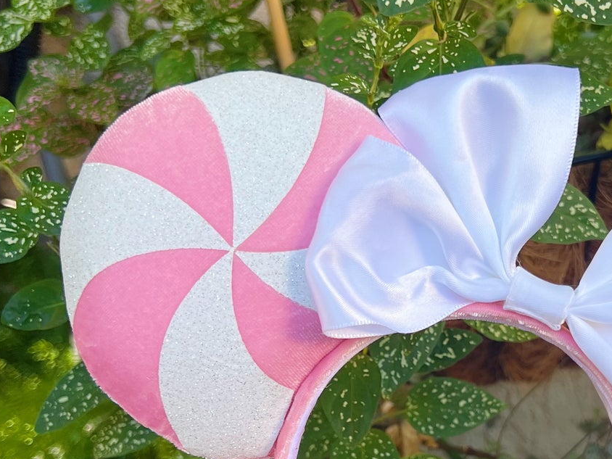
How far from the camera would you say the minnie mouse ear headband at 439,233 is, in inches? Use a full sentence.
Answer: The range from the camera to the minnie mouse ear headband at 439,233 is 13.0 in.
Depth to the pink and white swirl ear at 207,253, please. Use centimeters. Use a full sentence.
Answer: From where the picture was taken, the pink and white swirl ear at 207,253 is about 32.9 cm away.
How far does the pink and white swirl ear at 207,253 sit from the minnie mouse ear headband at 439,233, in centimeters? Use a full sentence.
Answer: The estimated distance from the pink and white swirl ear at 207,253 to the minnie mouse ear headband at 439,233 is 6.4 cm.
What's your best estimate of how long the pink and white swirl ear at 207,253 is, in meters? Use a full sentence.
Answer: The maximum extent of the pink and white swirl ear at 207,253 is roughly 0.104 m.
